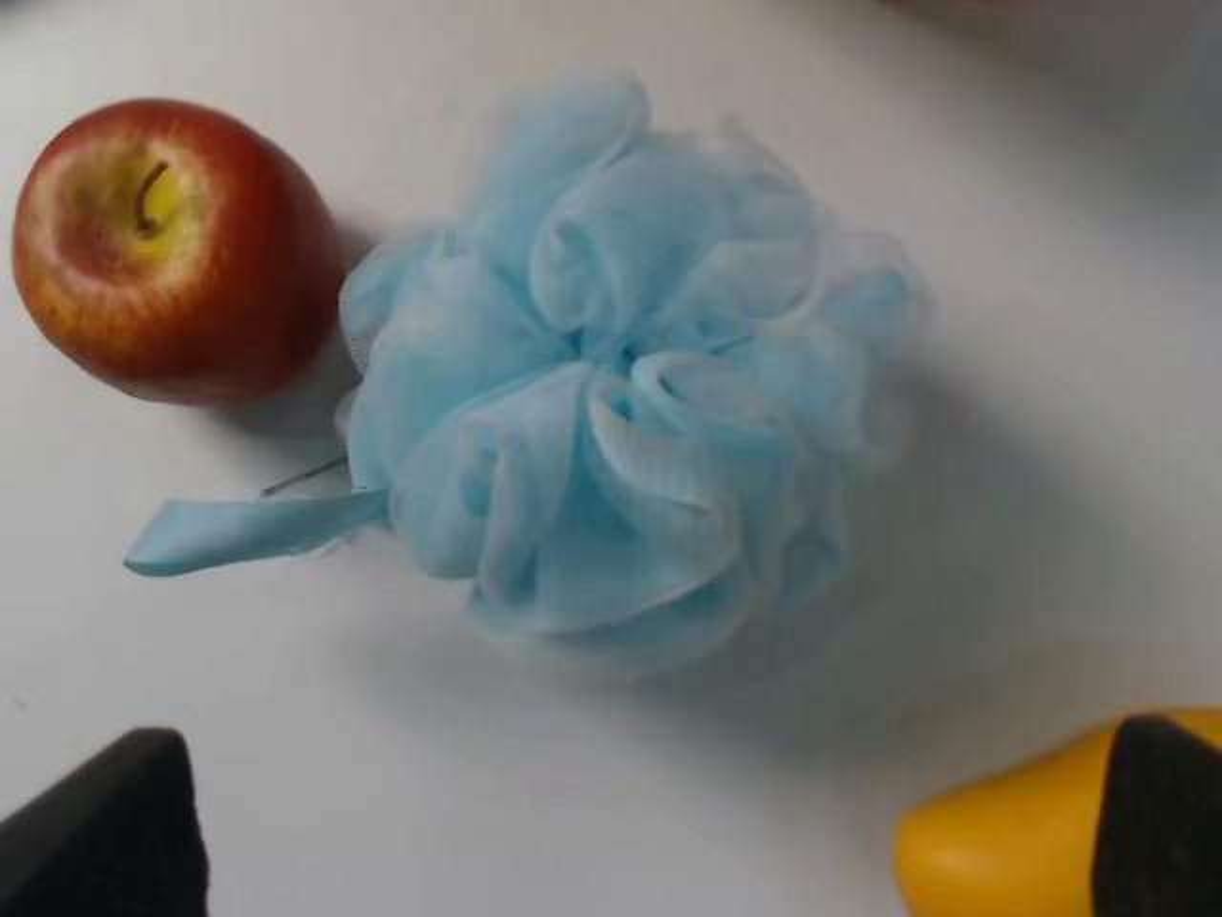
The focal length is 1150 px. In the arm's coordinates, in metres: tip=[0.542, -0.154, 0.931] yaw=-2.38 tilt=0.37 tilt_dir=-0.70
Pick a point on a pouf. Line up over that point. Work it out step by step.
Pouf: at (621, 381)
Going straight down, the gripper lands at: (653, 592)
Error right in the picture ≈ -0.005 m
Error up in the picture ≈ 0.045 m
Picture right, in the arm's axes = (cos(yaw), sin(yaw)) = (cos(-2.38), sin(-2.38)) = (-0.724, -0.690)
Picture up, in the arm's axes = (-sin(yaw), cos(yaw)) = (0.690, -0.724)
Move = error right · picture right + error up · picture up = -0.005 · (-0.724, -0.690) + 0.045 · (0.690, -0.724) = (0.035, -0.029) m
New position = tip + move = (0.542, -0.154) + (0.035, -0.029) = (0.577, -0.183) m
Distance to move = √(0.035² + (-0.029)²) = 0.045 m
Lined up already (within 0.02 m)? 0.045 ≥ 0.02, so no
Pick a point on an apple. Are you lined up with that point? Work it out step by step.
Apple: at (172, 249)
Going straight down, the gripper lands at: (653, 592)
Error right in the picture ≈ -0.114 m
Error up in the picture ≈ 0.079 m
Picture right, in the arm's axes = (cos(yaw), sin(yaw)) = (cos(-2.38), sin(-2.38)) = (-0.724, -0.690)
Picture up, in the arm's axes = (-sin(yaw), cos(yaw)) = (0.690, -0.724)
Move = error right · picture right + error up · picture up = -0.114 · (-0.724, -0.690) + 0.079 · (0.690, -0.724) = (0.137, 0.021) m
New position = tip + move = (0.542, -0.154) + (0.137, 0.021) = (0.679, -0.133) m
Distance to move = √(0.137² + 0.021²) = 0.139 m
Lined up (within 0.02 m)? 0.139 ≥ 0.02, so no
